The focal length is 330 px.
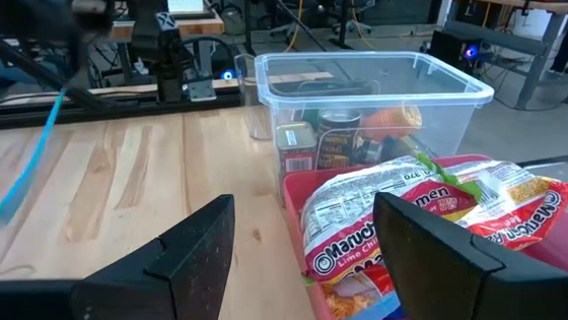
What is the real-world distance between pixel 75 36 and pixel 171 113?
0.35 meters

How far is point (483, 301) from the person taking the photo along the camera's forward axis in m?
0.07

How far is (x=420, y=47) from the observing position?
3895 mm

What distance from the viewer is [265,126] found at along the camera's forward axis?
57.0cm

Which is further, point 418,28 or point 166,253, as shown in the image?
point 418,28

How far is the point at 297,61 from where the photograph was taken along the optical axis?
0.46 meters

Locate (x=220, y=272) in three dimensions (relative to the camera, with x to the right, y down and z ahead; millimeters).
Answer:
(-17, 30, 89)

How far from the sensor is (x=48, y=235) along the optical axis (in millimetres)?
366

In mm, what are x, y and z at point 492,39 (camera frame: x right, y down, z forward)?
(1816, -1052, 2857)

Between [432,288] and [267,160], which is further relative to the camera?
[267,160]

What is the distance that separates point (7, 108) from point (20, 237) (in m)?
0.40

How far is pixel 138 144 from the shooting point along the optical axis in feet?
1.79

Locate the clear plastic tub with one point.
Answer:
(363, 86)

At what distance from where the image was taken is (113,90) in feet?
2.29

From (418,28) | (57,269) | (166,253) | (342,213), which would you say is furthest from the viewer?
(418,28)

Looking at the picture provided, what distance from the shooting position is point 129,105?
24.94 inches

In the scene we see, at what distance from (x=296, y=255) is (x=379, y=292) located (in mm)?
106

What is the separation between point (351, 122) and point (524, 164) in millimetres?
2242
